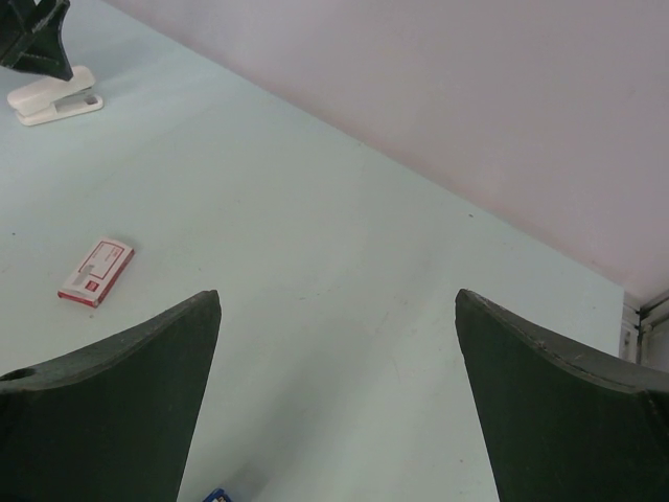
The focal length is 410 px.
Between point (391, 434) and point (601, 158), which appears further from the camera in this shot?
point (601, 158)

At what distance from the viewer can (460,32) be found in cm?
48.9

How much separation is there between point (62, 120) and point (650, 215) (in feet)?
2.58

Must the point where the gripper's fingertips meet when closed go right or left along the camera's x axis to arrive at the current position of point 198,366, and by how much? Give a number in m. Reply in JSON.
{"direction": "left", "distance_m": 0.043}

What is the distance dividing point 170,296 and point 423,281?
0.967ft

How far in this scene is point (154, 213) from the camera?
49.0 centimetres

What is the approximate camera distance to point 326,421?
38.5cm

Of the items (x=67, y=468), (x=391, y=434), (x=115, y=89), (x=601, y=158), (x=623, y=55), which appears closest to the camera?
(x=67, y=468)

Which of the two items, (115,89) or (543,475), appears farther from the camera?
(115,89)

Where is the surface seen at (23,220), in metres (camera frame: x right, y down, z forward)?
(-0.350, -0.037, 0.447)

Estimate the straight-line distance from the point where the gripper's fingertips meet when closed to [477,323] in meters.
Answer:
0.05

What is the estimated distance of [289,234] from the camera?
514 mm

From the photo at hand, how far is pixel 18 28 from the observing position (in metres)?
0.41

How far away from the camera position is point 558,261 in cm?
58.2

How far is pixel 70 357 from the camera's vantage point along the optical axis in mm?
87

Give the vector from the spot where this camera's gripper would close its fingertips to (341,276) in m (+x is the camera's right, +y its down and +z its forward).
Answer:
(0.004, 0.011, 0.342)

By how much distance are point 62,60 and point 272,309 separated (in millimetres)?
373

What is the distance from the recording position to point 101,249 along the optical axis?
0.43 meters

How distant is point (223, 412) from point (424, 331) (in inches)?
9.16

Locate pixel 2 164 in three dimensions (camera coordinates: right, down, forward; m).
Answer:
(-0.405, -0.107, 0.486)

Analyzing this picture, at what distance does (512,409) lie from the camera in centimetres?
10.1

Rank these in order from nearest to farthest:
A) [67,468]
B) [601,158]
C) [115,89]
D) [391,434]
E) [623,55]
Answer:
[67,468], [391,434], [623,55], [601,158], [115,89]

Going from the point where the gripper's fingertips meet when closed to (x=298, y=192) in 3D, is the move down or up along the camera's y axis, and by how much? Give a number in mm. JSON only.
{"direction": "up", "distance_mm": 100}

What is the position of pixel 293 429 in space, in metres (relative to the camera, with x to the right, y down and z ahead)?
(-0.042, 0.162, 0.375)

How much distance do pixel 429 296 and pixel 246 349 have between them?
0.23 meters

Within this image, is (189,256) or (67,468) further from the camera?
(189,256)

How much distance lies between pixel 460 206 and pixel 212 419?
444 millimetres
